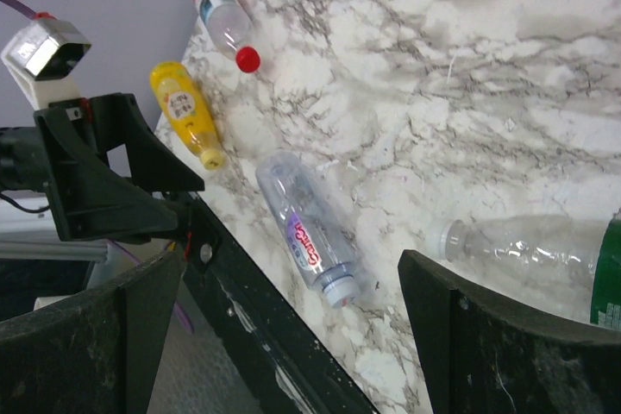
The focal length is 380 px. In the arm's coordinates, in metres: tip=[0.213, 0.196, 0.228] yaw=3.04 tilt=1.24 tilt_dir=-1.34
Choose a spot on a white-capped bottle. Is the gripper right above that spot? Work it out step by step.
White-capped bottle: at (313, 232)
Spot straight below the gripper: (477, 273)
Error right in the image ≈ -0.132 m
Error up in the image ≈ 0.045 m
Image right, in the arm's axes = (cos(yaw), sin(yaw)) = (cos(3.04), sin(3.04)) = (-0.995, 0.101)
Image up, in the arm's axes = (-sin(yaw), cos(yaw)) = (-0.101, -0.995)
Move = error right × image right + error up × image up = -0.132 × (-0.995, 0.101) + 0.045 × (-0.101, -0.995) = (0.127, -0.058) m
Target = tip + move = (0.213, 0.196) + (0.127, -0.058) = (0.340, 0.138) m
Distance to move = √(0.127² + (-0.058)²) = 0.140 m
Lined up (within 0.02 m)? 0.140 ≥ 0.02, so no
